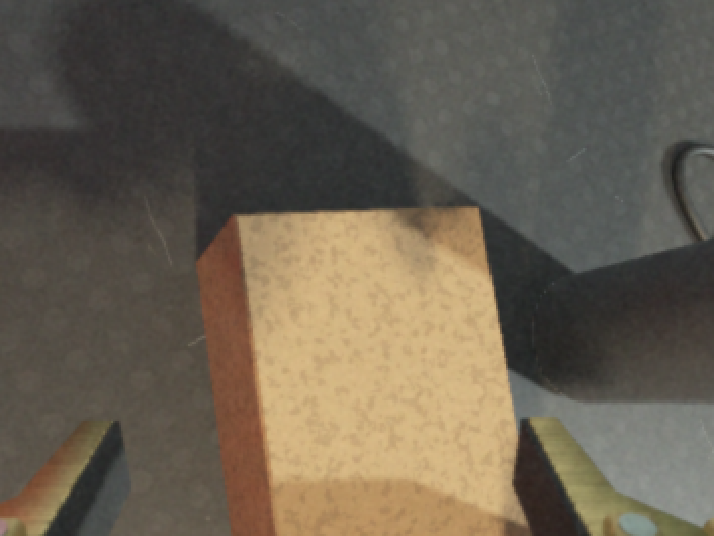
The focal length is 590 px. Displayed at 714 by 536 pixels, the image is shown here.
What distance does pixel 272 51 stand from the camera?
218 millimetres

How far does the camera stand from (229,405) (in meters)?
0.163

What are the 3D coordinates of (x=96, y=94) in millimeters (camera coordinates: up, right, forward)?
(54, -82, 189)

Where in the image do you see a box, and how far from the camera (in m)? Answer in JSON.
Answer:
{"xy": [359, 407], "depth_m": 0.144}

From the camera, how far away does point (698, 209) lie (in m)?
0.297

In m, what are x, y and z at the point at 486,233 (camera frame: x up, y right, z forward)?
(0.013, 0.052, 0.241)

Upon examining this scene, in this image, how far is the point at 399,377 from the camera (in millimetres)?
150

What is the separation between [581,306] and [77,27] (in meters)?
0.192

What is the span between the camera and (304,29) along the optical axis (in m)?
0.225

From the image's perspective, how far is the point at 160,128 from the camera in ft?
0.640

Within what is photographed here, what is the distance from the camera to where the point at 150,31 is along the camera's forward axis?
201 millimetres

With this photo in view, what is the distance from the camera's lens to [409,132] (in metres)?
0.235

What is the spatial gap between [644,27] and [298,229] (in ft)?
0.811
